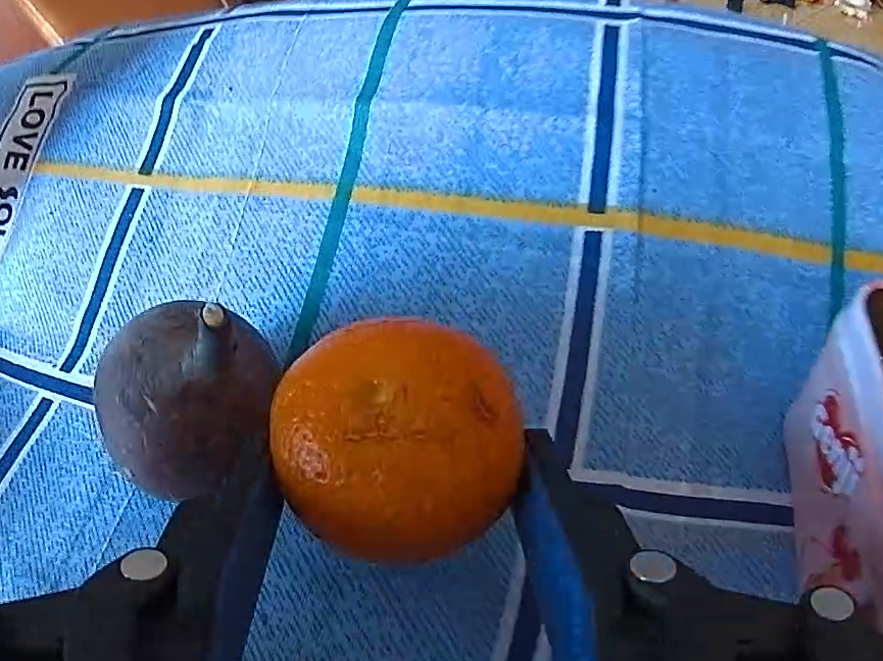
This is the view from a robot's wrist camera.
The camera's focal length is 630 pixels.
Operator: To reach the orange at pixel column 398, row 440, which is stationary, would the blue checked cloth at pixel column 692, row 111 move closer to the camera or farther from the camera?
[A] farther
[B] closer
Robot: B
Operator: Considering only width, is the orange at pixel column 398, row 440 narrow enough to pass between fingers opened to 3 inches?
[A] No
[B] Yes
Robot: B
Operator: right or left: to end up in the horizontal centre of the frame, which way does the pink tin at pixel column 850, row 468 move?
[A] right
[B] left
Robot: B
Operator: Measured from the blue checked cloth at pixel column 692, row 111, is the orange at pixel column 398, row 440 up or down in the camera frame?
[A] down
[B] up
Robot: A
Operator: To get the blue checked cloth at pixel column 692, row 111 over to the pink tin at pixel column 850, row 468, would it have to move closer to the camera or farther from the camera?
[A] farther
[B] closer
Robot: B
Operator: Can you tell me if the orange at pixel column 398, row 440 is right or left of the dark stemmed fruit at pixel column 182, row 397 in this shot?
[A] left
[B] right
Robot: B
